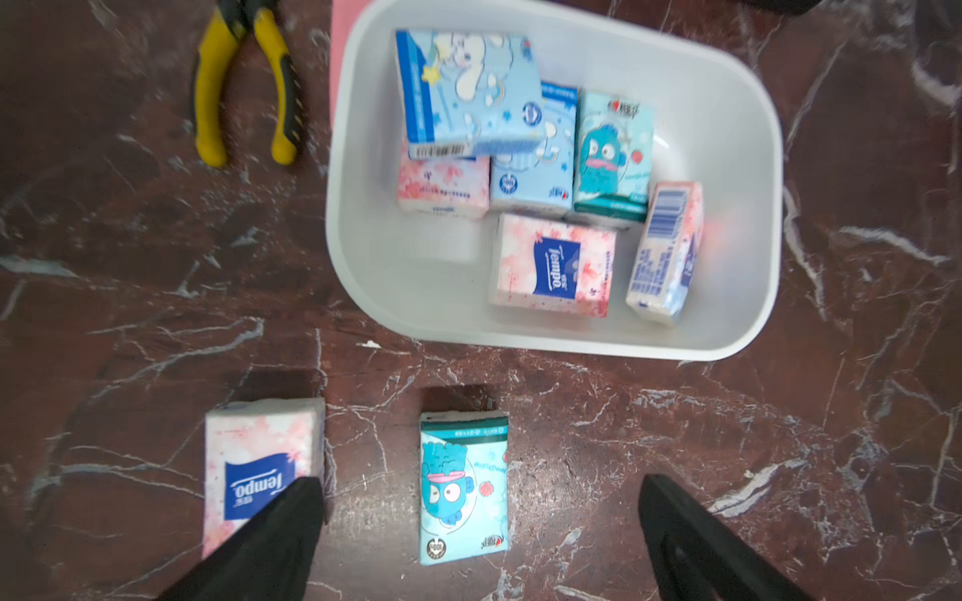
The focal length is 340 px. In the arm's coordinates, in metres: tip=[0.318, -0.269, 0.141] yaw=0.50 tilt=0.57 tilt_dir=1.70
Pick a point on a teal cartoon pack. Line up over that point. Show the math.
Teal cartoon pack: at (462, 439)
Where the gripper would land: (436, 393)
Offset right in the picture ≈ 0.013 m
Offset up in the picture ≈ -0.021 m
Picture right, in the arm's axes = (cos(yaw), sin(yaw)) = (cos(0.50), sin(0.50)) = (0.878, 0.479)
Picture up, in the arm's axes = (-sin(yaw), cos(yaw)) = (-0.479, 0.878)
Move = offset right * picture right + offset up * picture up = 0.013 * (0.878, 0.479) + (-0.021) * (-0.479, 0.878) = (0.021, -0.012) m
New position = tip + move = (0.318, -0.269) + (0.021, -0.012) = (0.339, -0.281) m
Distance to move = sqrt(0.021^2 + (-0.012)^2) = 0.024 m
Lined up to begin with (within 0.02 m)? 0.024 >= 0.02, so no
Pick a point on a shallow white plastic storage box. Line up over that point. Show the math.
Shallow white plastic storage box: at (412, 264)
Where the gripper would land: (436, 393)
Offset right in the picture ≈ -0.016 m
Offset up in the picture ≈ 0.078 m
Picture right, in the arm's axes = (cos(yaw), sin(yaw)) = (cos(0.50), sin(0.50)) = (0.878, 0.479)
Picture up, in the arm's axes = (-sin(yaw), cos(yaw)) = (-0.479, 0.878)
Move = offset right * picture right + offset up * picture up = -0.016 * (0.878, 0.479) + 0.078 * (-0.479, 0.878) = (-0.051, 0.061) m
New position = tip + move = (0.318, -0.269) + (-0.051, 0.061) = (0.267, -0.208) m
Distance to move = sqrt((-0.051)^2 + 0.061^2) = 0.080 m
Lined up to begin with (within 0.02 m)? 0.080 >= 0.02, so no
